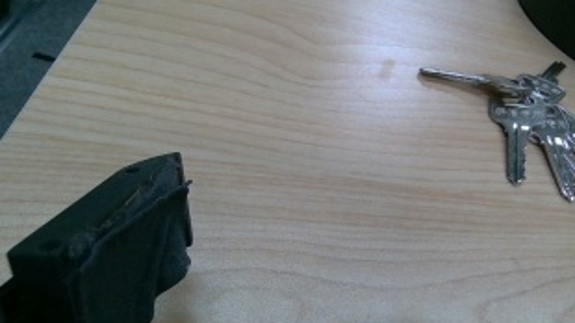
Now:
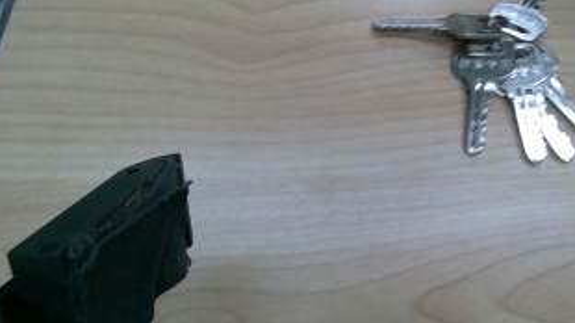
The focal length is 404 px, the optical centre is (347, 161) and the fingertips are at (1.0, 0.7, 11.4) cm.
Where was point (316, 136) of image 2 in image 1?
[374, 148]
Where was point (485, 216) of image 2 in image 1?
[533, 239]
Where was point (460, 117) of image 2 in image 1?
[501, 153]
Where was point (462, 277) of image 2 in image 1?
[520, 291]
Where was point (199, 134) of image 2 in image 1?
[264, 128]
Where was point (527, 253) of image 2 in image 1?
out of view
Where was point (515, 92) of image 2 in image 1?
[546, 139]
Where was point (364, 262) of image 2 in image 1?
[423, 266]
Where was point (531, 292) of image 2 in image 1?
out of view
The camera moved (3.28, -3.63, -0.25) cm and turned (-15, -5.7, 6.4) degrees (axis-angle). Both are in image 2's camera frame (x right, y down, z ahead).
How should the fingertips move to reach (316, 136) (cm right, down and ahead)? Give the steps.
Match in image 1: (374, 148)
Lens distortion: small
With the camera's turn undone = (374, 148) rotated by (15, 5.7, -6.4) degrees = (409, 32)
Disparity in y = 32 - 136 = -104 px
Pixels from centre = 32 - 161 = -129 px
Depth = (focal length * move down - pixels from centre * move ahead) / disparity = (404 * (-3.63) - (-129) * (-0.25)) / (-104) = (-1466.52 - 32.25) / (-104) = -1498.77 / (-104) = 14.4 cm
Right of the camera = (x - centre x) * depth / focal length = (316 - 347) * 14.4 / 404 = -1.1 cm
Down from the camera = (y - centre y) * depth / focal length = (136 - 161) * 14.4 / 404 = -0.9 cm
Offset = (right, down, depth) - fingertips = (-1.1, -0.9, 14.4) - (1.0, 0.7, 11.4) = (-2.1, -1.6, 3.0) cm
Between the fingers? no
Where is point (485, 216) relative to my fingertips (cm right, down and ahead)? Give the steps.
Match in image 1: (533, 239)
Lens distortion: small
With the camera's turn undone = (533, 239) rotated by (15, 5.7, -6.4) degrees = (584, 109)
Disparity in y = 109 - 216 = -107 px
Pixels from centre = 109 - 161 = -52 px
Depth = (focal length * move down - pixels from centre * move ahead) / disparity = (404 * (-3.63) - (-52) * (-0.25)) / (-107) = (-1466.52 - 13) / (-107) = -1479.52 / (-107) = 13.8 cm
Right of the camera = (x - centre x) * depth / focal length = (485 - 347) * 13.8 / 404 = 4.7 cm
Down from the camera = (y - centre y) * depth / focal length = (216 - 161) * 13.8 / 404 = 1.9 cm
Offset = (right, down, depth) - fingertips = (4.7, 1.9, 13.8) - (1.0, 0.7, 11.4) = (3.7, 1.2, 2.4) cm
Between the fingers? no
